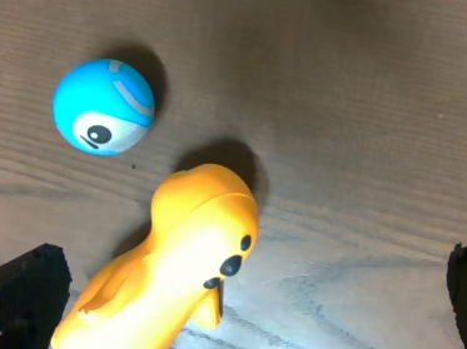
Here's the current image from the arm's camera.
Is 60 millimetres more than the distance from the fingertips to the yellow duck-like toy at pixel (154, 290)? Answer in JSON.
=> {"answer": false}
Looking down the gripper's axis, how far ahead of the tips is the blue ball toy at pixel (104, 104) in millimetres? Answer in JSON.
=> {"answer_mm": 137}
how much to nudge the hand left or right for the blue ball toy at pixel (104, 104)
Measure in millimetres. Answer in JSON. Count right as positive.
=> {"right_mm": -83}
